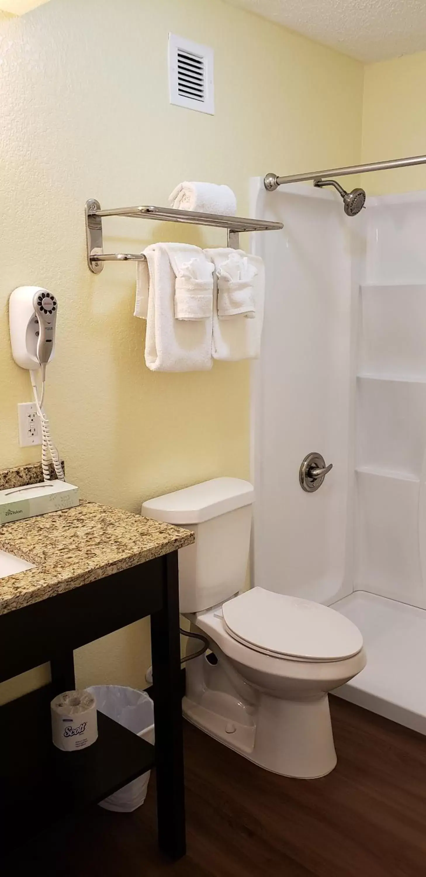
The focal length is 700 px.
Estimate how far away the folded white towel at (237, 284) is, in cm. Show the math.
Edges: (232, 250), (233, 316)
Real size ≈ 19.3 cm
Apparent size = √((233 − 232)² + (316 − 250)²) = 66 px
Distance from the camera = focal length × real size / apparent size = 700 × 19.3 / 66 = 204.7 cm
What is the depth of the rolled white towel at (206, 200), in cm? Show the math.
Edges: (169, 195), (237, 204)
Real size ≈ 19.2 cm
Apparent size = √((237 − 169)² + (204 − 195)²) = 69 px
Distance from the camera = focal length × real size / apparent size = 700 × 19.2 / 69 = 194.8 cm
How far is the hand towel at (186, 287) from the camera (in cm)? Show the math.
Edges: (187, 244), (196, 320)
Real size ≈ 20.8 cm
Apparent size = √((196 − 187)² + (320 − 244)²) = 77 px
Distance from the camera = focal length × real size / apparent size = 700 × 20.8 / 77 = 189.1 cm
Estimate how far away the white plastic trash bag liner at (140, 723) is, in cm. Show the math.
Edges: (118, 685), (132, 812)
Real size ≈ 36.8 cm
Apparent size = √((132 − 118)² + (812 − 685)²) = 128 px
Distance from the camera = focal length × real size / apparent size = 700 × 36.8 / 128 = 201.2 cm
